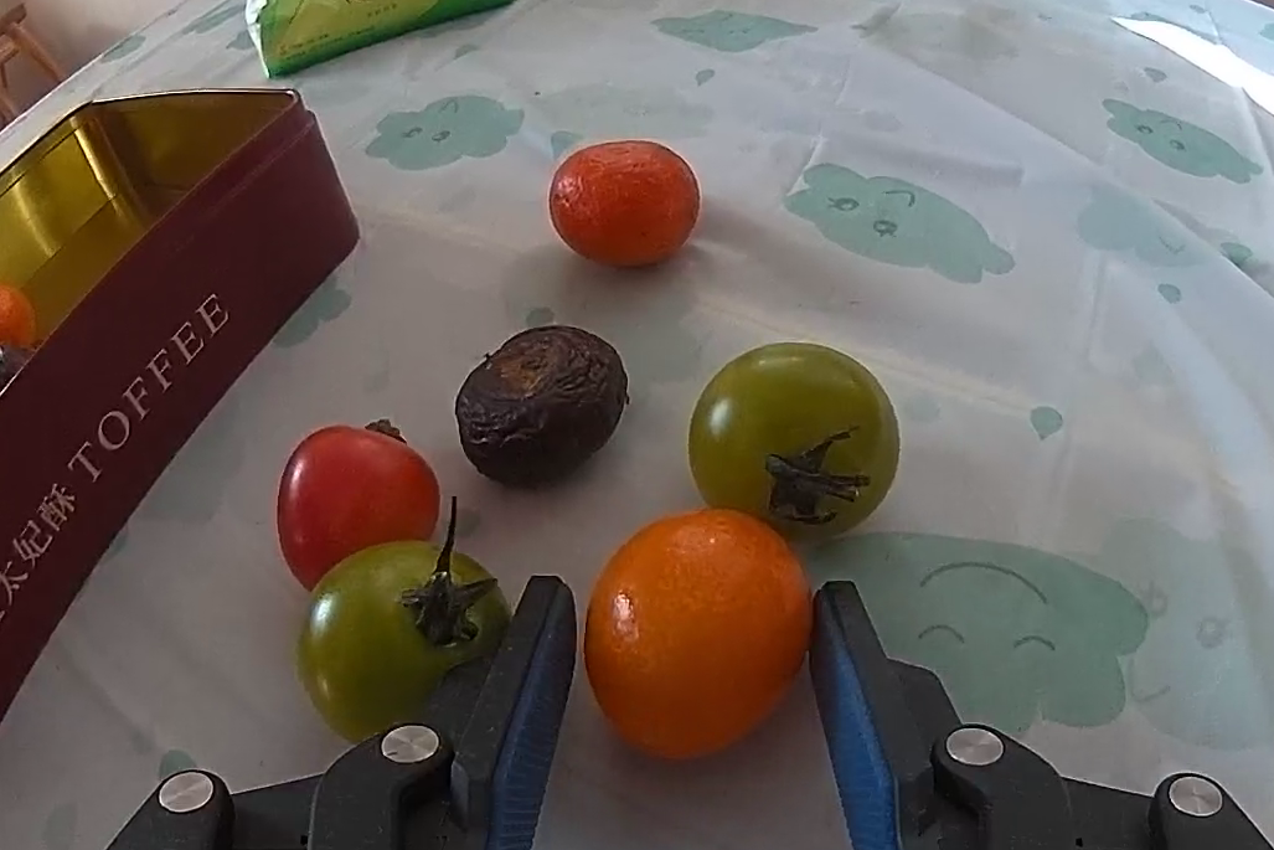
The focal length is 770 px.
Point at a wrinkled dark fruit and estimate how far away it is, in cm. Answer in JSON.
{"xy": [543, 403], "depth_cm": 14.1}
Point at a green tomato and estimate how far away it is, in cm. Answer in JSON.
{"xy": [792, 426], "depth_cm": 12.4}
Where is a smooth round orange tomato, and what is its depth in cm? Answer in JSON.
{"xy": [695, 644], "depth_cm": 10.1}
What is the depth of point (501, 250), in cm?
20.9
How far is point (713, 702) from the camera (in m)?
0.102
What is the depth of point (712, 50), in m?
0.283
